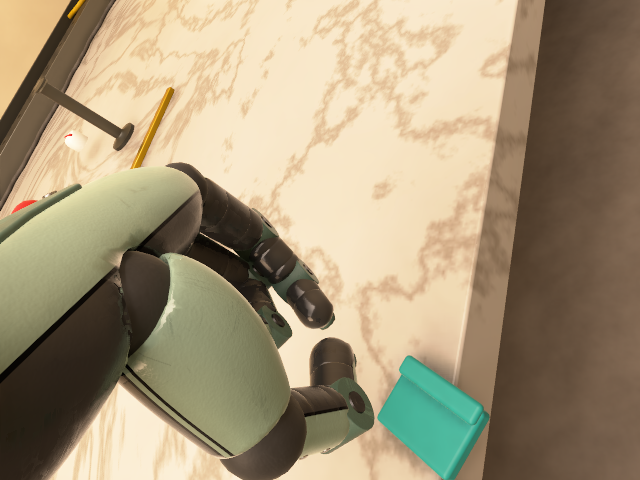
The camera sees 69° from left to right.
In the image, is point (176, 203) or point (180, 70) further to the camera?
point (180, 70)

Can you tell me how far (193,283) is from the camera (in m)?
0.078

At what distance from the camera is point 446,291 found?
0.706 feet

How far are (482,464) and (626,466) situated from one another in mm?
708

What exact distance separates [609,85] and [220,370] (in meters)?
1.205

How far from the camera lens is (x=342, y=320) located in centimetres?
24.9

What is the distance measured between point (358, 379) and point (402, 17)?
0.256m

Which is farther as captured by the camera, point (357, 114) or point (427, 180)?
point (357, 114)

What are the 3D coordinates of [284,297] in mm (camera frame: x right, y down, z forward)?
(-12, 19, 153)

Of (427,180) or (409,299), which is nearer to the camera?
(409,299)

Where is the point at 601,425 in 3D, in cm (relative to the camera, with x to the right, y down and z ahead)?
(46.9, 30.9, 77.0)

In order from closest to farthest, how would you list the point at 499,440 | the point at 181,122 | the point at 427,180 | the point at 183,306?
the point at 183,306, the point at 427,180, the point at 181,122, the point at 499,440

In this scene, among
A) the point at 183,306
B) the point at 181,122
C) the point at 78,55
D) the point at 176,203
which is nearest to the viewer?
the point at 183,306

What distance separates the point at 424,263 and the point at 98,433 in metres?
0.298

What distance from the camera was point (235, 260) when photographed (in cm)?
14.5

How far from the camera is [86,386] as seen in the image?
60 mm

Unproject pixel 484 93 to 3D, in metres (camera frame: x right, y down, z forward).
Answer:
(0.090, -0.080, 0.252)

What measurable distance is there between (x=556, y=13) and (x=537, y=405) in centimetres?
98.7

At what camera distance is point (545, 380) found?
85.4 centimetres

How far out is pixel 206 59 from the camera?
1.875 ft

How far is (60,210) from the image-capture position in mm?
76

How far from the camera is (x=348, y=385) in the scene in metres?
0.119

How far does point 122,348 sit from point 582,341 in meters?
0.940
